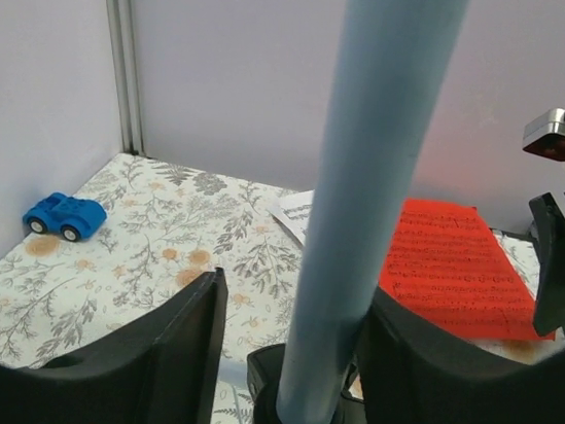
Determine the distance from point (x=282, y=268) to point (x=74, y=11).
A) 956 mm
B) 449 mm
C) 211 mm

B

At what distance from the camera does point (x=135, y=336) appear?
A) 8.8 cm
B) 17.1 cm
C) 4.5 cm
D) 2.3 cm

A

